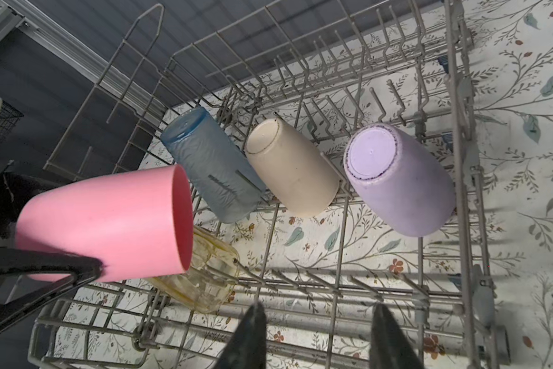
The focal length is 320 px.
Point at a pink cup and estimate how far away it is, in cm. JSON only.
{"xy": [110, 223], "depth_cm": 21.8}
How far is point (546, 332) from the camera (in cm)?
25.7
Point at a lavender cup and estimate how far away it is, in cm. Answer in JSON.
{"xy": [401, 181], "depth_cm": 24.6}
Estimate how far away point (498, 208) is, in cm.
32.4
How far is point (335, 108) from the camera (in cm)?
50.7
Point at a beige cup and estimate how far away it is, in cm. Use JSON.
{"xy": [293, 165], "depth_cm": 34.4}
